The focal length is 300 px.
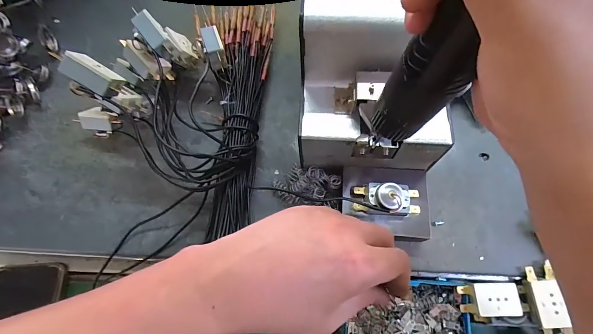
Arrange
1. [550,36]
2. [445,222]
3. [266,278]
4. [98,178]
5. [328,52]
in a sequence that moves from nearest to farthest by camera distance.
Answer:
[550,36]
[266,278]
[328,52]
[445,222]
[98,178]

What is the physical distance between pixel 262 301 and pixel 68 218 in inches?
10.77

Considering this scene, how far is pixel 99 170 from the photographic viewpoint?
1.125ft

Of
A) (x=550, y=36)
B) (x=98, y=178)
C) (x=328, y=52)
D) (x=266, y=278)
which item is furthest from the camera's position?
(x=98, y=178)

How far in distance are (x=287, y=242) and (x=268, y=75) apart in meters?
0.24

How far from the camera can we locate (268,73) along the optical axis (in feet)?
1.19

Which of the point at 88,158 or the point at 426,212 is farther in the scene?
the point at 88,158

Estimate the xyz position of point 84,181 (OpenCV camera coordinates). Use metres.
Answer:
(-0.236, 0.016, 0.337)

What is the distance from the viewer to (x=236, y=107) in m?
0.32

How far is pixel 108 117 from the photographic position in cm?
32.1

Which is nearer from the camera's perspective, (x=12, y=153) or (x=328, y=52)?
(x=328, y=52)

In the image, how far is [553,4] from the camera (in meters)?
0.08

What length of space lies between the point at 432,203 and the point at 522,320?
12.6 centimetres

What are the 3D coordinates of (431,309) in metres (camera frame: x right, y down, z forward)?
(0.130, 0.137, 0.289)

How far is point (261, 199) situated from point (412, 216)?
0.486 feet

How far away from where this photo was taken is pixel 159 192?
1.061 feet

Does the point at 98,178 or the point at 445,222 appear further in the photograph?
the point at 98,178

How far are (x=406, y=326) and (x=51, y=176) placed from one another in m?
0.41

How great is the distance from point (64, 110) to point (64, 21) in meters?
0.16

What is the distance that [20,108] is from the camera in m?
0.37

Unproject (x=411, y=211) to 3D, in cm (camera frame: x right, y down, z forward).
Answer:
(10.8, 4.2, 28.4)

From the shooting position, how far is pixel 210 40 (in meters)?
0.32

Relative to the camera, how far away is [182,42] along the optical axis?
0.34m
